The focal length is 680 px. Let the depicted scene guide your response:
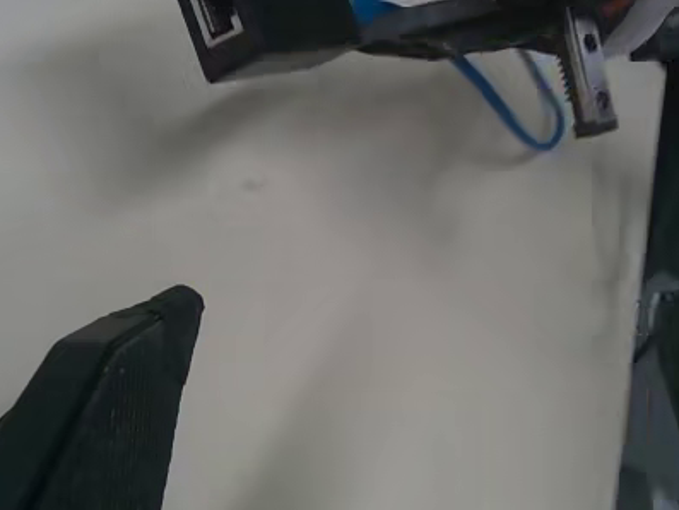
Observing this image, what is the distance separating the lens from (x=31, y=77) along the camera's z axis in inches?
7.98

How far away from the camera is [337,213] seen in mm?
246

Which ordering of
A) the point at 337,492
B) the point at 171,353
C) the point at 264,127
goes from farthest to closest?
the point at 264,127, the point at 337,492, the point at 171,353

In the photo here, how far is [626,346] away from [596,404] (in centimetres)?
5.4

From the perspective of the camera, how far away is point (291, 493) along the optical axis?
16.9 cm

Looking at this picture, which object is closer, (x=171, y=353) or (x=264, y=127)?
(x=171, y=353)

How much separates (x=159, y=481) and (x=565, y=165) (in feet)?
1.112

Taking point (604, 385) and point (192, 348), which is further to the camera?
point (604, 385)

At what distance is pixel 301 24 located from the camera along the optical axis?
0.160 metres

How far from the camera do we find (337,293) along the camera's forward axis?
0.221 meters

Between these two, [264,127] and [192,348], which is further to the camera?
[264,127]

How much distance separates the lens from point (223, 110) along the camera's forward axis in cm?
24.6

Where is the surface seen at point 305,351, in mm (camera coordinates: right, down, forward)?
(-10, 28, 199)

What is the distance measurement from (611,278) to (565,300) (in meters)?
0.052

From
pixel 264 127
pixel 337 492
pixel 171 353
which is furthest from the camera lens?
pixel 264 127

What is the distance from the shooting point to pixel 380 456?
191mm

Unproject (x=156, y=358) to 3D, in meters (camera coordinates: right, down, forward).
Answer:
(-0.023, 0.013, 0.086)

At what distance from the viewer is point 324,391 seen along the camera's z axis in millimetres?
194

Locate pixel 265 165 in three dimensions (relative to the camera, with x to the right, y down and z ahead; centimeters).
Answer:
(-2.6, -3.2, 24.0)

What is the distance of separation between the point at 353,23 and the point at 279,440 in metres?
0.110

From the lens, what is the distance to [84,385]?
0.069 meters

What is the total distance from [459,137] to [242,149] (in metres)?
0.134

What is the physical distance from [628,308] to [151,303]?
0.287m
